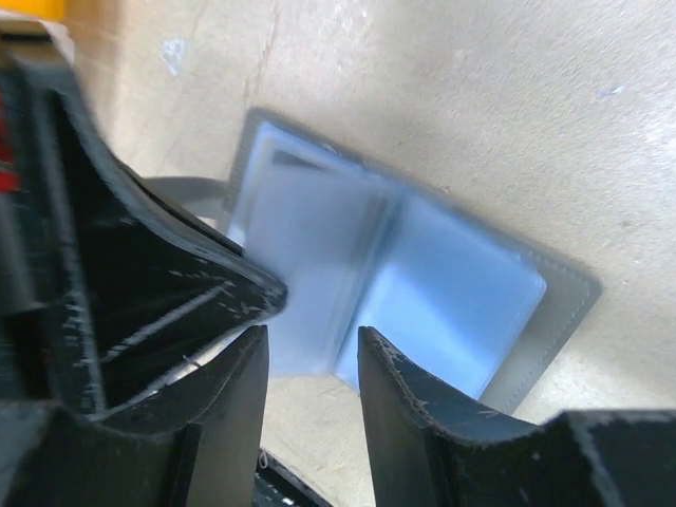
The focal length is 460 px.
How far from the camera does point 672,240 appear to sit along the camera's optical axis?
15.5cm

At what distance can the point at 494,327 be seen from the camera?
0.18m

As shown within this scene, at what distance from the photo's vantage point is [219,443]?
2.74 inches

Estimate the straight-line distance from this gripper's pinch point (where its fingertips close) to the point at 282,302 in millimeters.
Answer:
40

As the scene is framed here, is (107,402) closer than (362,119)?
Yes

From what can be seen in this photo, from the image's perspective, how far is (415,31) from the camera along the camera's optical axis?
172mm

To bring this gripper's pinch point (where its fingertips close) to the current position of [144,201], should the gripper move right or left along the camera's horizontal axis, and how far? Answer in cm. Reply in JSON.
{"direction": "left", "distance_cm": 4.1}

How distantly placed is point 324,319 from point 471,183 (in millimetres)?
85

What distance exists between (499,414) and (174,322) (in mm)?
106

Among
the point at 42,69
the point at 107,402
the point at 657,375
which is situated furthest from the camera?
the point at 657,375

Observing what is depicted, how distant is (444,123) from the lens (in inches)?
6.93

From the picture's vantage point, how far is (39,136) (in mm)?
86

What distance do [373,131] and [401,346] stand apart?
9.5 cm

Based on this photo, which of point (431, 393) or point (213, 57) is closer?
point (431, 393)

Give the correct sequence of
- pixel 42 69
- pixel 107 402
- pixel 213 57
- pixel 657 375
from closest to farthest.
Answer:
pixel 42 69 < pixel 107 402 < pixel 657 375 < pixel 213 57

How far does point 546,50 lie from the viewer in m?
0.16

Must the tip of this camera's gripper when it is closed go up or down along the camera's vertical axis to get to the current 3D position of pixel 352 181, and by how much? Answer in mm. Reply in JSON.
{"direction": "up", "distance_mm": 57}

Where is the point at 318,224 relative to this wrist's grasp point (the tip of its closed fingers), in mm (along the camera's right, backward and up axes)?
(1, -36, 40)

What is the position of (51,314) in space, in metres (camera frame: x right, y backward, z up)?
(-0.067, -0.104, -0.014)

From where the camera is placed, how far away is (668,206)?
15.3 cm

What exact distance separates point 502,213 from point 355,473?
0.16 meters

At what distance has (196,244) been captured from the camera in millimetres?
137

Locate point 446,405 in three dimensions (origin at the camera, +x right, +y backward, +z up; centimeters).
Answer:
(1.9, -8.2, -2.7)

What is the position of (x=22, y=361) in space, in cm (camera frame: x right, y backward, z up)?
(-7.5, -10.4, -2.6)

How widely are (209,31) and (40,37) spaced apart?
129 millimetres

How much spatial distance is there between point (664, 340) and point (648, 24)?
0.341ft

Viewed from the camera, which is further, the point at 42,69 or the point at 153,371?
the point at 153,371
